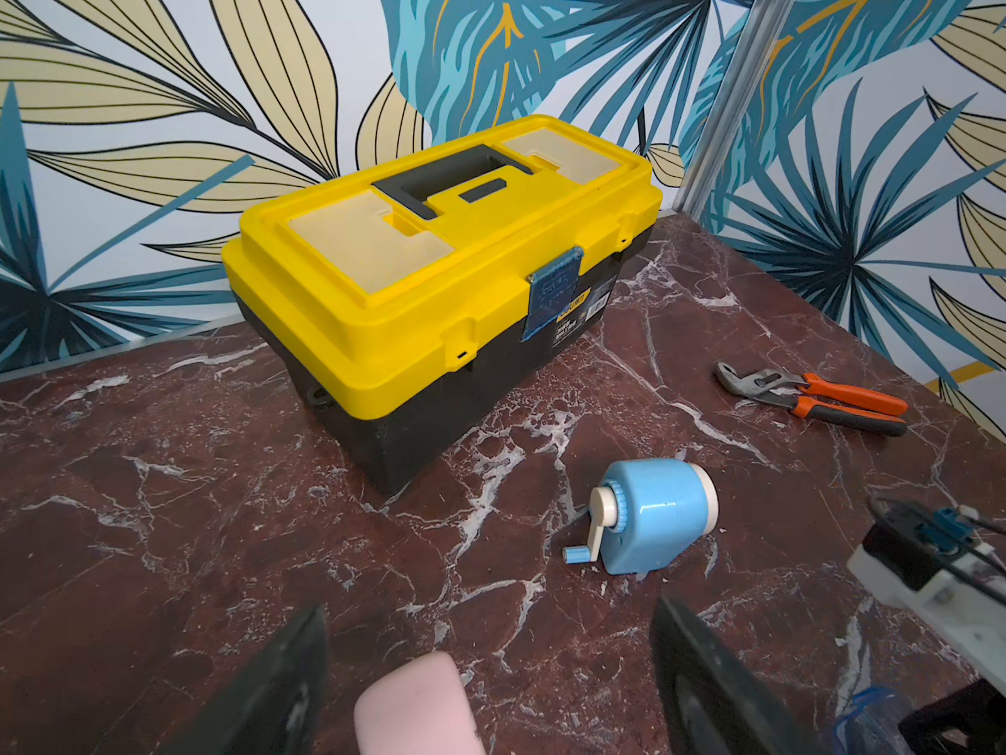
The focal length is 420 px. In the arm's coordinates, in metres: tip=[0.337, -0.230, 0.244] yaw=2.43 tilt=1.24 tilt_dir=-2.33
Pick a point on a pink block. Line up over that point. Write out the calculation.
Pink block: at (413, 716)
Spot straight below the gripper: (451, 719)
Error right in the image ≈ -0.018 m
Error up in the image ≈ 0.001 m
Image right, in the arm's axes = (cos(yaw), sin(yaw)) = (cos(2.43), sin(2.43)) = (-0.757, 0.653)
Image up, in the arm's axes = (-sin(yaw), cos(yaw)) = (-0.653, -0.757)
Move = error right * image right + error up * image up = -0.018 * (-0.757, 0.653) + 0.001 * (-0.653, -0.757) = (0.013, -0.013) m
New position = tip + move = (0.337, -0.230) + (0.013, -0.013) = (0.350, -0.243) m
Distance to move = sqrt(0.013^2 + (-0.013)^2) = 0.018 m
Lined up before moving (within 0.02 m)? 0.018 < 0.02, so yes
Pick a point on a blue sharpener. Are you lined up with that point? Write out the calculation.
Blue sharpener: at (652, 496)
Spot straight below the gripper: (451, 719)
Error right in the image ≈ 0.127 m
Error up in the image ≈ 0.113 m
Image right, in the arm's axes = (cos(yaw), sin(yaw)) = (cos(2.43), sin(2.43)) = (-0.757, 0.653)
Image up, in the arm's axes = (-sin(yaw), cos(yaw)) = (-0.653, -0.757)
Move = error right * image right + error up * image up = 0.127 * (-0.757, 0.653) + 0.113 * (-0.653, -0.757) = (-0.170, -0.003) m
New position = tip + move = (0.337, -0.230) + (-0.170, -0.003) = (0.167, -0.233) m
Distance to move = sqrt((-0.170)^2 + (-0.003)^2) = 0.170 m
Lined up (within 0.02 m)? 0.170 >= 0.02, so no
